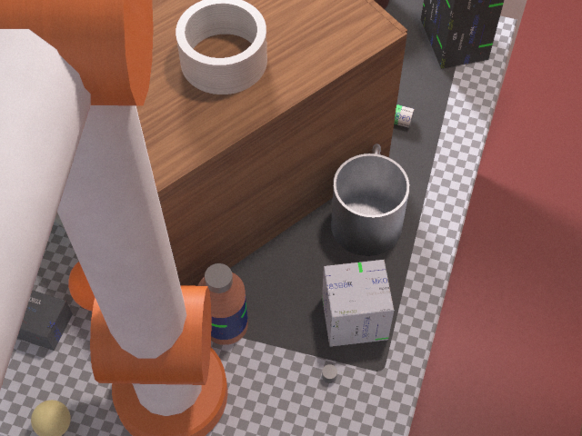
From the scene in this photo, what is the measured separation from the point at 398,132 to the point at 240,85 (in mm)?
346

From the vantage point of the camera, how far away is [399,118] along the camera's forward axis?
128.6cm

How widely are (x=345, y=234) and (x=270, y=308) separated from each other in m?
0.128

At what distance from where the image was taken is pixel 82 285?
1.117 m

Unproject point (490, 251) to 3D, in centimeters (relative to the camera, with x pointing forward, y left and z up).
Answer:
(204.1, -42.3, -7.0)

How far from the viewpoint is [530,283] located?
6.563ft

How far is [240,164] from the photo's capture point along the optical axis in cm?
102.9

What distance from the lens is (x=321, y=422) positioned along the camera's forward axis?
1.091 m

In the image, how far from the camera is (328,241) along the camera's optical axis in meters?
1.212

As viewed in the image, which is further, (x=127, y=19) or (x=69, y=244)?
(x=69, y=244)

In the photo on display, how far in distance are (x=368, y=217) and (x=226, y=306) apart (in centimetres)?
19.8

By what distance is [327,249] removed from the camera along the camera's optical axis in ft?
3.958

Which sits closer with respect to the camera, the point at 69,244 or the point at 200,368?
the point at 200,368

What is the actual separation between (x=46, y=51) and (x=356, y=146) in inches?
28.06

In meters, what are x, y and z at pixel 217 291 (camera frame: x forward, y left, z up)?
(1.045, 0.079, -0.079)

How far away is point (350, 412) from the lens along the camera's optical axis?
3.598 ft

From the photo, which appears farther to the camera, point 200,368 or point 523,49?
point 523,49

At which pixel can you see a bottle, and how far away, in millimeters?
(225, 304), 1061 millimeters
